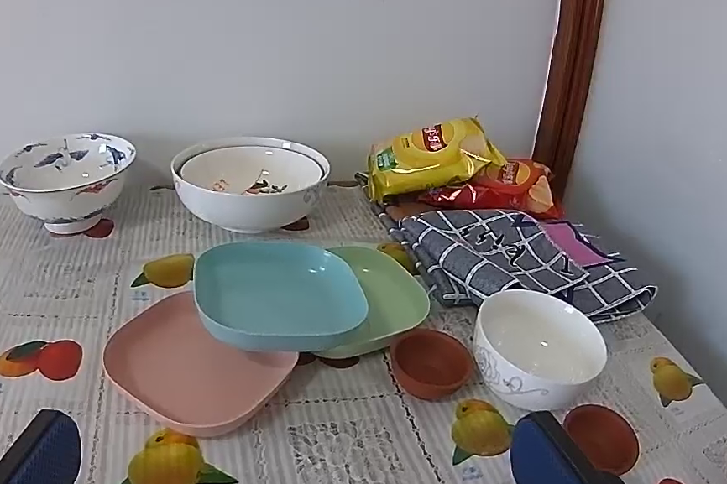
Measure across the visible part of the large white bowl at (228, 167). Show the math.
True span ≈ 17.3 cm
Edges: (175, 184), (326, 184)
Span in pixels = 326 - 175 = 151 px
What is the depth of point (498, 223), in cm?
58.3
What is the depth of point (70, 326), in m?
0.453
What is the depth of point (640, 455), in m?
0.353
